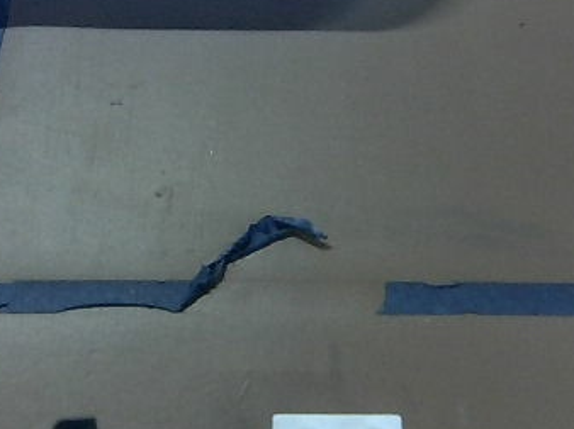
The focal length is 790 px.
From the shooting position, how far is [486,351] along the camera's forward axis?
22.8cm

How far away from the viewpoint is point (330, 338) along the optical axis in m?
0.23

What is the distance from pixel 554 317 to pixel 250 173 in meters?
0.10

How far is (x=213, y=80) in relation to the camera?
272 mm

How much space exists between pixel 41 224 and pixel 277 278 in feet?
0.25

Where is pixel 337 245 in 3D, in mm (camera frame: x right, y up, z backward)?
(15, -9, -243)

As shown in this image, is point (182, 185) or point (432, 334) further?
point (182, 185)

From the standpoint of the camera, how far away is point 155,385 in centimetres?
22.3

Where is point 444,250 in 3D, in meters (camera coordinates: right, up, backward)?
(0.048, -0.011, -0.243)

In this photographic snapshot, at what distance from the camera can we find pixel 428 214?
0.815ft

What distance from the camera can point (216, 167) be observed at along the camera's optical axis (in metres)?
0.26

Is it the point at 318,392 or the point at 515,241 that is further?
the point at 515,241

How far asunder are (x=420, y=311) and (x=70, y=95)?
0.14 metres

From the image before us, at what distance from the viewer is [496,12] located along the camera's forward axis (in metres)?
0.29

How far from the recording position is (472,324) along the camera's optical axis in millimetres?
232

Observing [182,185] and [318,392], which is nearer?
[318,392]

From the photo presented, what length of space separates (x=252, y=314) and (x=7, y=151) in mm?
99

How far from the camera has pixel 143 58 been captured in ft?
0.91

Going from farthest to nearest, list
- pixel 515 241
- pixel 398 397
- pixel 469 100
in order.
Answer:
pixel 469 100 → pixel 515 241 → pixel 398 397

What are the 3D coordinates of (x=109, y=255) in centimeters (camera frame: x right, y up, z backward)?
(-5.4, -1.2, -24.1)

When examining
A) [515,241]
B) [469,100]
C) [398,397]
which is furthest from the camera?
[469,100]

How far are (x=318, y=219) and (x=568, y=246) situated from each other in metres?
0.08

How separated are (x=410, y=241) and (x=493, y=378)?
0.05 m
